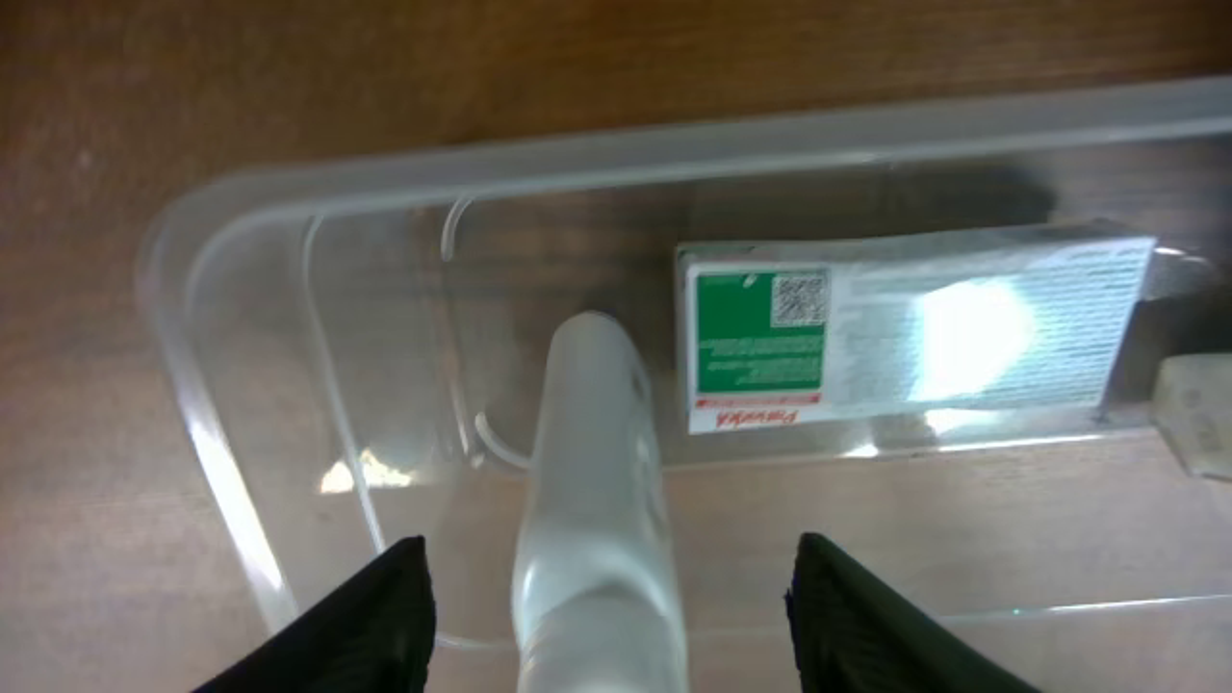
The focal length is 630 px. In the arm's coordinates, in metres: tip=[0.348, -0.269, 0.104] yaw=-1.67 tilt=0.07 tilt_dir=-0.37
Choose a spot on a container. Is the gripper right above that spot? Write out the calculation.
Container: at (360, 287)
Going straight down, the gripper lands at: (611, 455)
Offset right in the image ≈ -0.078 m
Offset up in the image ≈ 0.010 m
Image right, in the arm's axes = (cos(yaw), sin(yaw)) = (cos(-1.67), sin(-1.67)) = (-0.099, -0.995)
Image up, in the arm's axes = (-sin(yaw), cos(yaw)) = (0.995, -0.099)
Move = offset right * image right + offset up * image up = -0.078 * (-0.099, -0.995) + 0.010 * (0.995, -0.099) = (0.018, 0.077) m
New position = tip + move = (0.348, -0.269) + (0.018, 0.077) = (0.366, -0.192) m
Distance to move = sqrt(0.018^2 + 0.077^2) = 0.079 m
Lined up (within 0.02 m)? 0.079 >= 0.02, so no
